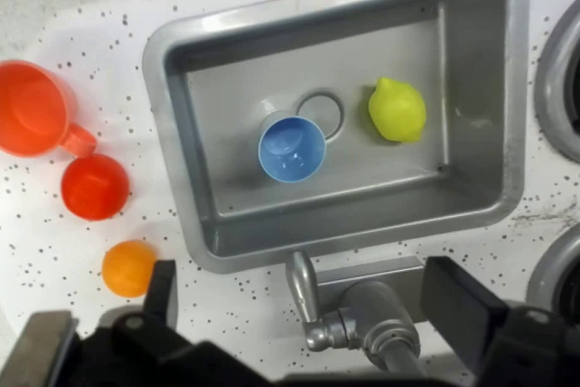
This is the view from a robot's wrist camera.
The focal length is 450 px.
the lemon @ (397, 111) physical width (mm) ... 44
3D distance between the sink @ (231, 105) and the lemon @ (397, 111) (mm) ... 130
